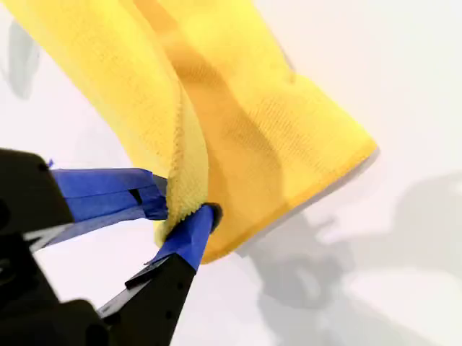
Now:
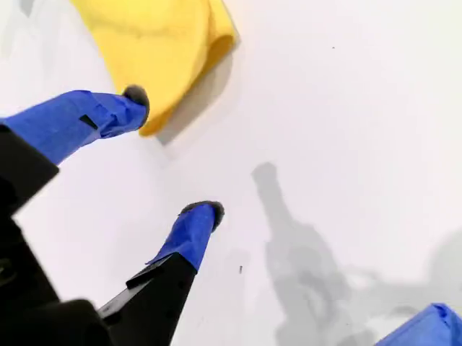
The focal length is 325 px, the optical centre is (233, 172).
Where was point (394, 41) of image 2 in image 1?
out of view
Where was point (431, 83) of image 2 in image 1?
out of view
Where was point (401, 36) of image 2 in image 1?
out of view
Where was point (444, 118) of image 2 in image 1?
out of view
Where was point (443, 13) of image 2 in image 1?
out of view
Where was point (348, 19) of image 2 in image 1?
out of view
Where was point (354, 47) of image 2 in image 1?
out of view
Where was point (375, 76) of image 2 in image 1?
out of view
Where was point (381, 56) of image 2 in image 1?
out of view
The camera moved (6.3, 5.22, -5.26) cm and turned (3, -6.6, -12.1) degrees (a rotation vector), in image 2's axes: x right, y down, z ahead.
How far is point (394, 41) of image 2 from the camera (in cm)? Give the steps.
Same point in image 1: out of view, so can't triangulate
Depth by eye ≈ 15.7 cm
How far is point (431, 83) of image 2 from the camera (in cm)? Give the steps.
Same point in image 1: out of view, so can't triangulate
Depth by eye ≈ 15.2 cm
